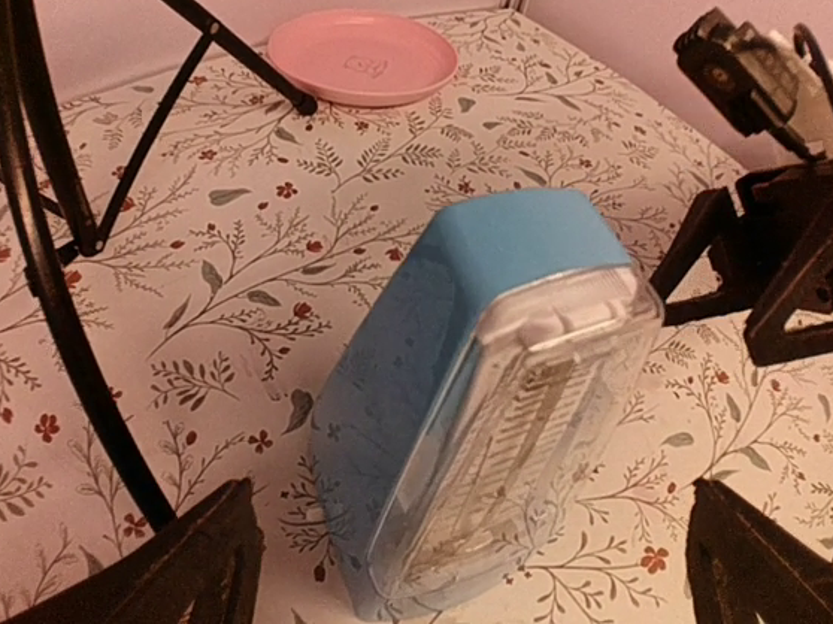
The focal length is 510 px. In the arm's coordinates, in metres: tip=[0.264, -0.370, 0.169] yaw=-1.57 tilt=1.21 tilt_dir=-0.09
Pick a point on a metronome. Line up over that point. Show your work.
Metronome: at (447, 402)
Where the gripper would land: (421, 563)
Gap right in the image ≈ -0.008 m, after correcting for the viewing angle (in raw pixels, the point is right of the landing spot)
Gap up in the image ≈ 0.020 m
Image right, in the arm's axes = (cos(yaw), sin(yaw)) = (cos(-1.57), sin(-1.57)) = (0.001, -1.000)
Image up, in the arm's axes = (-sin(yaw), cos(yaw)) = (1.000, 0.001)
Move = gap right × image right + gap up × image up = -0.008 × (0.001, -1.000) + 0.020 × (1.000, 0.001) = (0.020, 0.008) m
New position = tip + move = (0.264, -0.370) + (0.020, 0.008) = (0.284, -0.362) m
Length of the move = √(0.020² + 0.008²) = 0.022 m
Lined up already (within 0.02 m)? 0.022 ≥ 0.02, so no
